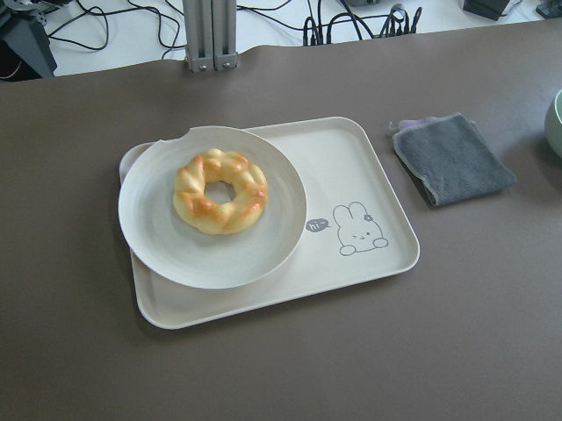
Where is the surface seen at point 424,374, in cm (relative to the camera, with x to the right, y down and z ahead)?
(14.0, 15.8, 40.0)

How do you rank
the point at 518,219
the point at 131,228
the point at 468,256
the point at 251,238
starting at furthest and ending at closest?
1. the point at 518,219
2. the point at 468,256
3. the point at 251,238
4. the point at 131,228

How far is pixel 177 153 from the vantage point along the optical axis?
47.6cm

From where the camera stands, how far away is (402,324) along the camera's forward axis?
1.385ft

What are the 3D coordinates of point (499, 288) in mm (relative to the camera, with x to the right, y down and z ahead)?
(244, 85, 457)

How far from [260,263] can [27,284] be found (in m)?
0.227

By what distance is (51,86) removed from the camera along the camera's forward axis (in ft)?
1.705

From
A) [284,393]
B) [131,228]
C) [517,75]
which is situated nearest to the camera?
[284,393]

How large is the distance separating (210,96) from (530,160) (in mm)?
445

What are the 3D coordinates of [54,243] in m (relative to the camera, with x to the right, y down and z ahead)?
(-0.233, 0.031, 0.419)

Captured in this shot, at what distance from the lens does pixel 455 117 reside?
57.0 cm

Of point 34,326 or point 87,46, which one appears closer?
point 34,326

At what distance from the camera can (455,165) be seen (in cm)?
52.8

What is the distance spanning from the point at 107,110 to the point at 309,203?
279mm

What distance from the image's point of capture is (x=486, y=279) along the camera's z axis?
46.0cm

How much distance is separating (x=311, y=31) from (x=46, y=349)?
634 millimetres

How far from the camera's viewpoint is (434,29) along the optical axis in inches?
33.94

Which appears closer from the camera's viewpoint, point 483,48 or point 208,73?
point 208,73

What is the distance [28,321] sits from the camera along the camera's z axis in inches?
14.94

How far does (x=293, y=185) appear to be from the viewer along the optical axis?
0.471 meters

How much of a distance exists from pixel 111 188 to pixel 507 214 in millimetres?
477

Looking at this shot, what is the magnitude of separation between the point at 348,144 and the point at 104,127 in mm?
304
